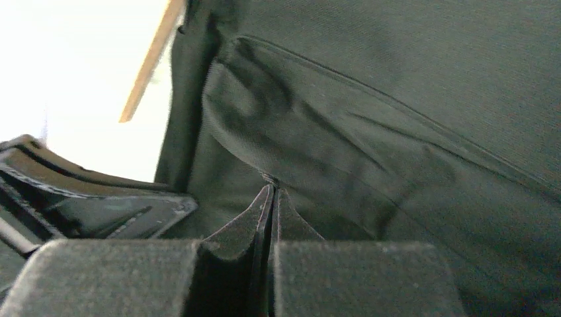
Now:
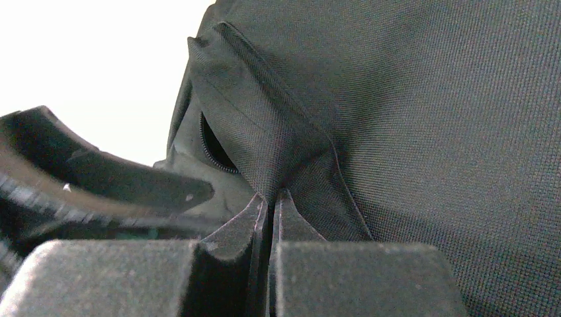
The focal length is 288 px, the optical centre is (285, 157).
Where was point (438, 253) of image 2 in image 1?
on the gripper
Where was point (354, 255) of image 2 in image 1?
on the gripper
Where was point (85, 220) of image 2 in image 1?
moved
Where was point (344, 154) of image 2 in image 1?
hidden
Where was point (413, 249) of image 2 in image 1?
on the gripper
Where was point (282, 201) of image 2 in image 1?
on the gripper
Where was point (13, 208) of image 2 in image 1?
moved
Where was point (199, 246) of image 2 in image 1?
on the gripper
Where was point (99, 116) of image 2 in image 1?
out of view
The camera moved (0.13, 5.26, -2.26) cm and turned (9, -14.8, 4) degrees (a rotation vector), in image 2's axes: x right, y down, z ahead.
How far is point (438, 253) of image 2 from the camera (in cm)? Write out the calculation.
Match in image 1: it moves with the camera, so can't triangulate
Depth: about 3.3 cm
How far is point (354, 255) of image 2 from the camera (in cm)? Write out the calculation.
Match in image 1: it moves with the camera, so can't triangulate
Depth: about 3.2 cm
